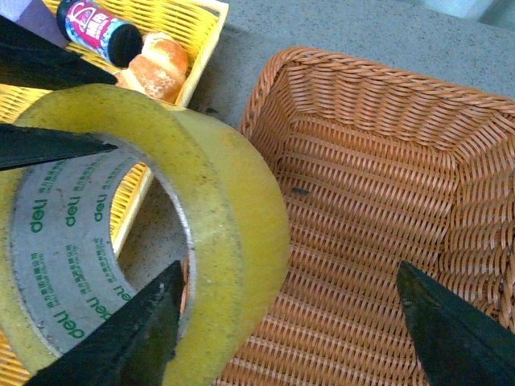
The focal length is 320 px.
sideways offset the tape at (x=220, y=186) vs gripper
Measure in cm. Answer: 1.8 centimeters to the left
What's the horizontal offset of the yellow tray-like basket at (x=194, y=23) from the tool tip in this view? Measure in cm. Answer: 7.4 centimeters to the left
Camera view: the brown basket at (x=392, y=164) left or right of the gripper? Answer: right
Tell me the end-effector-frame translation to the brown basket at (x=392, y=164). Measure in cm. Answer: 12.2 centimeters to the right, 5.8 centimeters down, 20.9 centimeters forward
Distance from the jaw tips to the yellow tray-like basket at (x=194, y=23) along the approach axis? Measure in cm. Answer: 29.3 centimeters
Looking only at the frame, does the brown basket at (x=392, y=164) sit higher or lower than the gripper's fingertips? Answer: higher
